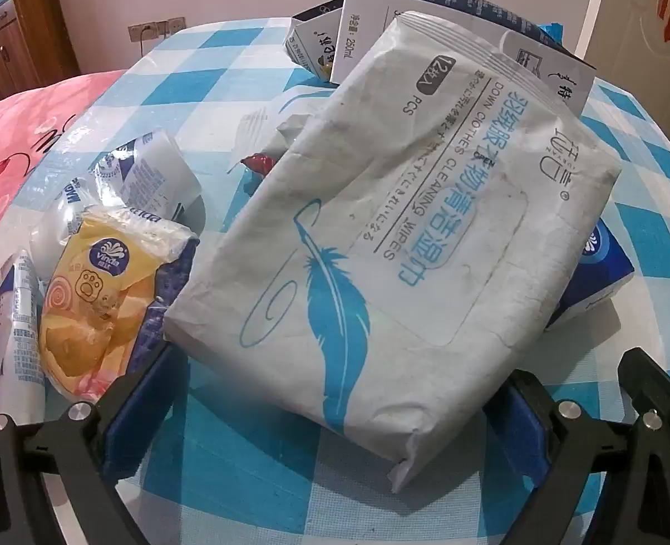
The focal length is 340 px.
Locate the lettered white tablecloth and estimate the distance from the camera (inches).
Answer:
Not in view
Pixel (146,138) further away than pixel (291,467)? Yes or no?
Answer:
Yes
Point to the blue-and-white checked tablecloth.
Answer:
(229,497)
